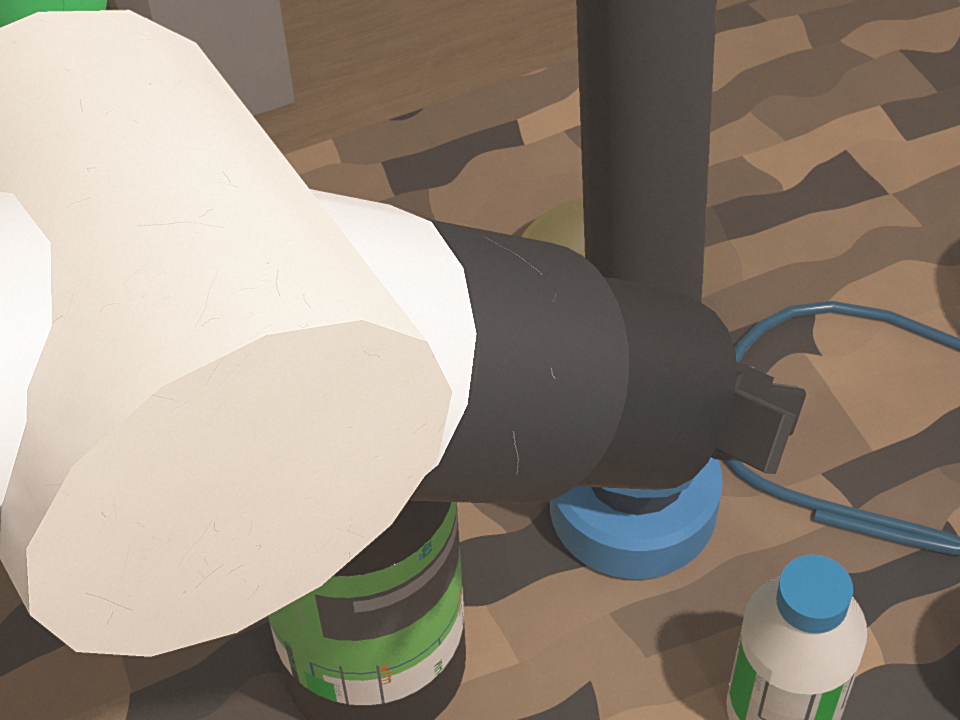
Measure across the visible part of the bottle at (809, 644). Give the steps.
Physical size ~ 5.1 cm
Endpoints: (741, 630), (861, 655)
Apparent size = sqrt((861 - 741)**2 + (655 - 630)**2) = 123 px
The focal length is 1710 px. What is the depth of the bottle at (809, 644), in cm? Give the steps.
Distance from the camera = focal length * physical size / apparent size = 1710 * 5.1 / 123 = 70.9 cm
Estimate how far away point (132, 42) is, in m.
0.388
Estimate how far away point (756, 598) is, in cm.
73.6
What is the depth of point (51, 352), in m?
0.334
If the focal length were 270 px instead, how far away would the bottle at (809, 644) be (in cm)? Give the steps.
Distance from the camera = focal length * physical size / apparent size = 270 * 5.1 / 123 = 11.2 cm
